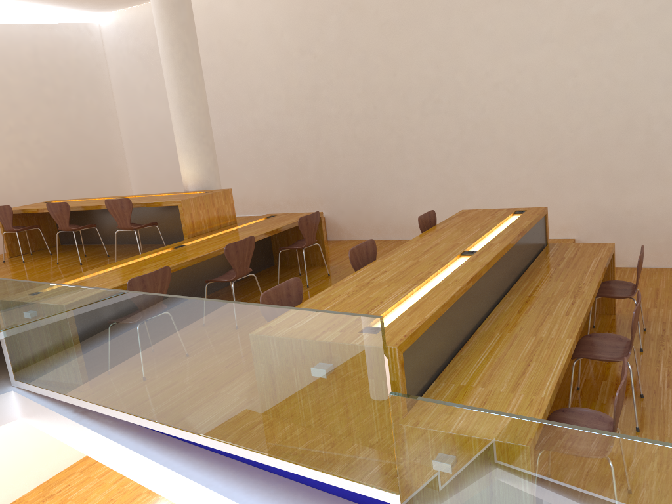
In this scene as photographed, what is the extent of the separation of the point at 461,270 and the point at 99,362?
2212mm

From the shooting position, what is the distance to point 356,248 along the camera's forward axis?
155 inches

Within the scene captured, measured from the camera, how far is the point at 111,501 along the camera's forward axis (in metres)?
7.65

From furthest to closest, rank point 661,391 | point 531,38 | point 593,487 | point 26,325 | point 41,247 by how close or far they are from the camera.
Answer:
point 41,247
point 531,38
point 26,325
point 661,391
point 593,487

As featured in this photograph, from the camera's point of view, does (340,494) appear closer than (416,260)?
Yes

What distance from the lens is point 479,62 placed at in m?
6.37

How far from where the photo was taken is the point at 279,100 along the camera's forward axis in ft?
25.5

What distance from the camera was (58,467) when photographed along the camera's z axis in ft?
27.9

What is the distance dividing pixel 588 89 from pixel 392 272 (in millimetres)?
3720

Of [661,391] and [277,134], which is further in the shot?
[277,134]

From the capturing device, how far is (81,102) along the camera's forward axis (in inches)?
346

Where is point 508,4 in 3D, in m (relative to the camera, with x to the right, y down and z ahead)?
(1.81, -2.58, 6.08)

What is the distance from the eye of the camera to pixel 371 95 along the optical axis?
7102 mm

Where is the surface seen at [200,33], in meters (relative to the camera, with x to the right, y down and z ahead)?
(-1.90, -3.06, 8.14)

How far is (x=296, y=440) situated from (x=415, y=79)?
5132 mm

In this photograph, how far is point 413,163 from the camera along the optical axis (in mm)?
7040

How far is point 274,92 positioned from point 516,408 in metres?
6.26

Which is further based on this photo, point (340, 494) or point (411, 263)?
point (411, 263)

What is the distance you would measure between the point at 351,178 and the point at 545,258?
3416 mm

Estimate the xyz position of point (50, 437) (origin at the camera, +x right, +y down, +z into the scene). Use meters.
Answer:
(-4.12, 2.67, 8.39)

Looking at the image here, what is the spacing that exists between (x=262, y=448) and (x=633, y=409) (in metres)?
2.18

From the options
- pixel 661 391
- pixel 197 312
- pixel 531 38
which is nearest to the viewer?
pixel 197 312

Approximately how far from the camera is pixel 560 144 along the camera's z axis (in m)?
6.17
